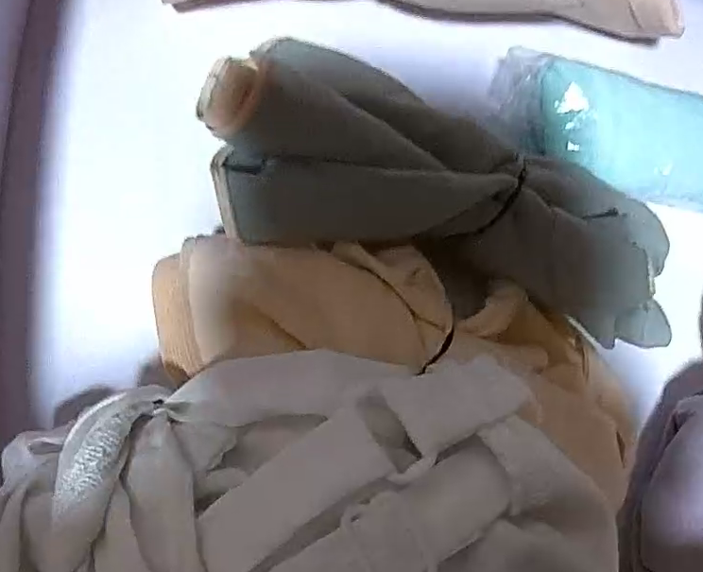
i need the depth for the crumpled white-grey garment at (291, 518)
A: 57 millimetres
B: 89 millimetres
B
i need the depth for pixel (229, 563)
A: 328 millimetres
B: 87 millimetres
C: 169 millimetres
B
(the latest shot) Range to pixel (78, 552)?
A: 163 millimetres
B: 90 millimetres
B
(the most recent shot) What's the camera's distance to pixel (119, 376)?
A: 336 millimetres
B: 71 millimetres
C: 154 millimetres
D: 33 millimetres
C
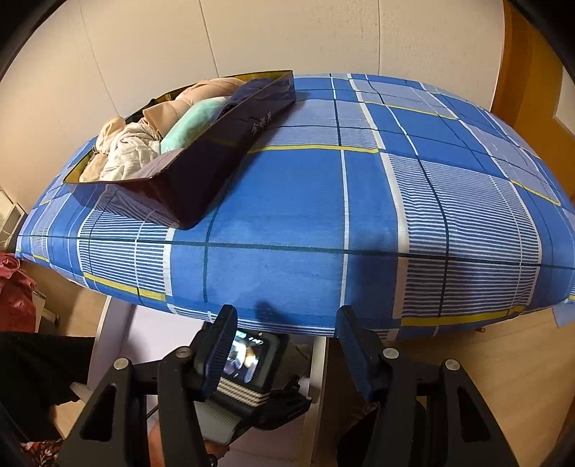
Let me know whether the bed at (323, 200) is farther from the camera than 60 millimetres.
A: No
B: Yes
B
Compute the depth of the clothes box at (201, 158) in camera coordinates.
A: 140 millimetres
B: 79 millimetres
A
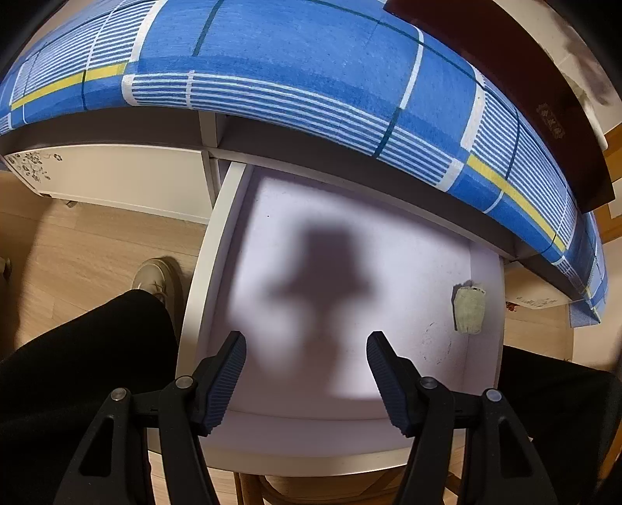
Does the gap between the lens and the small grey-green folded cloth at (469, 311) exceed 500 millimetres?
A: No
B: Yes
A
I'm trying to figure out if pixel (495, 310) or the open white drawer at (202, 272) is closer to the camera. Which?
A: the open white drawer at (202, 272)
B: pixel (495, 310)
A
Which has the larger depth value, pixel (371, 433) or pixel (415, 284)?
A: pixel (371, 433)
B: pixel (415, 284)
B
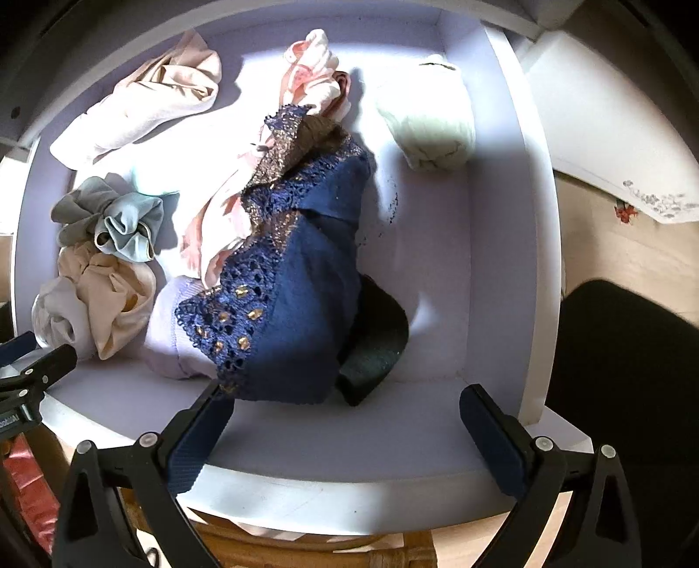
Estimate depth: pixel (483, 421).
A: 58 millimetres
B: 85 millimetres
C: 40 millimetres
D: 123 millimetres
B
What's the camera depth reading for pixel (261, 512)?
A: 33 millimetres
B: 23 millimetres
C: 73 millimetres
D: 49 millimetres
C
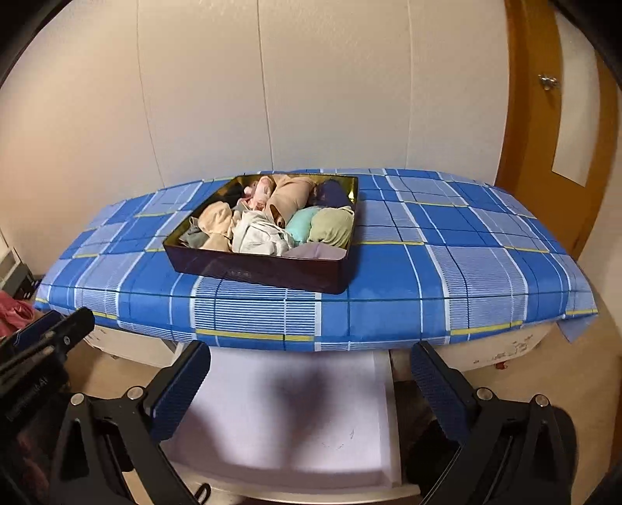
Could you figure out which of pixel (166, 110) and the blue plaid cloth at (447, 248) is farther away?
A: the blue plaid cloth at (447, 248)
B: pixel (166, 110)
B
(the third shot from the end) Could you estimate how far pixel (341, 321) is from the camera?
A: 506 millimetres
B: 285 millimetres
B
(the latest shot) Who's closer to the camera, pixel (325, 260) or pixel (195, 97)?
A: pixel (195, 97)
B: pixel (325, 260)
B
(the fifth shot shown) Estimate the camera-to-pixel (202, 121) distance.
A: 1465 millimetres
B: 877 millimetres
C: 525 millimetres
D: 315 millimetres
C
